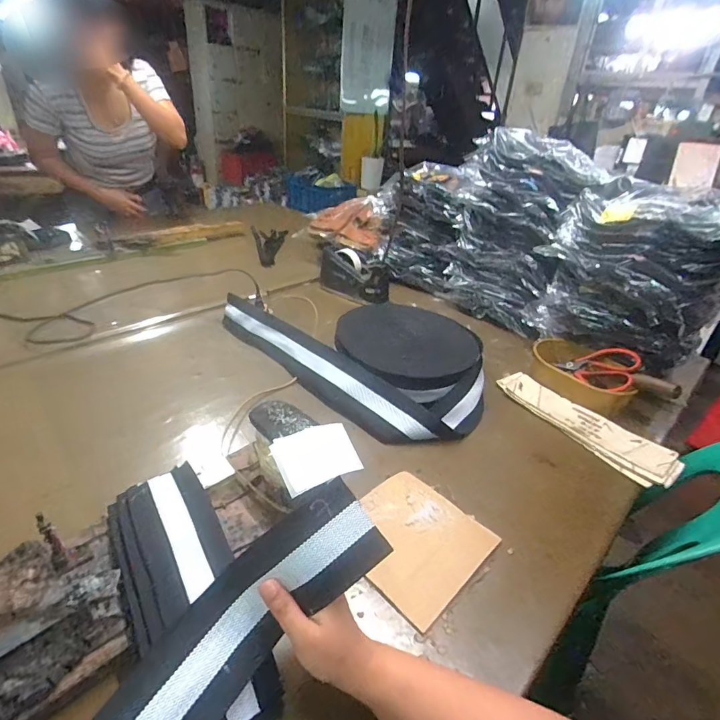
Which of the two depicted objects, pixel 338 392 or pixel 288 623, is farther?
pixel 338 392

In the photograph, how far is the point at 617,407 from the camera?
2.473 feet

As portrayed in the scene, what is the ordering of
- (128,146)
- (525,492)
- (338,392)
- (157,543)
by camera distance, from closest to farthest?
(157,543) < (525,492) < (338,392) < (128,146)

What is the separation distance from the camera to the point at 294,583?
0.352 meters

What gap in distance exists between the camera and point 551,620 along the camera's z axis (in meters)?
0.463

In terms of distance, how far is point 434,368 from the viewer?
2.427ft

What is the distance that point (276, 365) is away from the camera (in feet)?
2.690

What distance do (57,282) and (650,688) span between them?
186.4 centimetres

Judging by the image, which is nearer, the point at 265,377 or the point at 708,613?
the point at 265,377

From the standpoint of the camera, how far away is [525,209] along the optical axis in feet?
3.019

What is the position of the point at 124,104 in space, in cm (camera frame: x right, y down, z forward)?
(-79.5, -86.3, 143.1)

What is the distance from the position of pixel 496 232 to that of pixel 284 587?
2.934 feet

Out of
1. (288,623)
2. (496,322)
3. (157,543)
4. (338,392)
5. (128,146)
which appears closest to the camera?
(288,623)

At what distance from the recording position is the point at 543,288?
3.133ft

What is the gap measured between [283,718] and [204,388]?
518 mm

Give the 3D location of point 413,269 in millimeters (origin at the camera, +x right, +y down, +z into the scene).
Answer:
(155, -264, 1231)

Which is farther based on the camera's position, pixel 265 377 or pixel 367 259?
pixel 367 259

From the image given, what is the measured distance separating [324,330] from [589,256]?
2.163ft

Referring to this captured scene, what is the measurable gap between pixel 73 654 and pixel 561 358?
864 mm

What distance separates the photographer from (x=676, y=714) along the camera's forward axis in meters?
1.016

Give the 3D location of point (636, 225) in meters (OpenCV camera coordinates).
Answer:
(0.490, -0.238, 0.749)

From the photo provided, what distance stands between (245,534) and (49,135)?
1701mm

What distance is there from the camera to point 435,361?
2.470 feet
